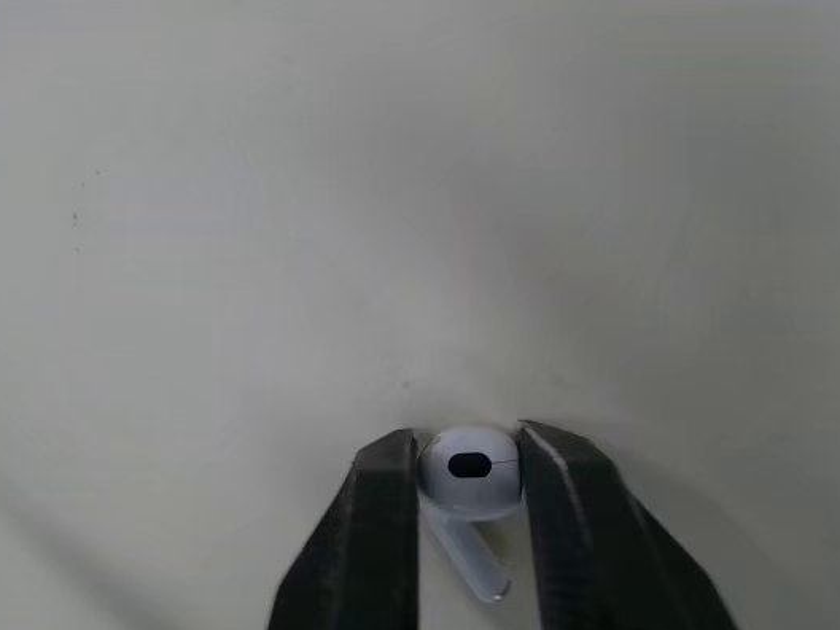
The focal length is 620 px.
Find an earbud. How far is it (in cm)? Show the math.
Location: (470, 476)
Opposite edges: (470, 427), (470, 587)
Size in pixels = 587 - 427 = 160 px
Physical size ≈ 2.7 cm
Depth = focal length × physical size / size in pixels = 620 × 2.7 / 160 = 10.5 cm
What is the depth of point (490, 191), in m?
0.095
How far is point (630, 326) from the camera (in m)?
0.093
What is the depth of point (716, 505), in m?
0.096
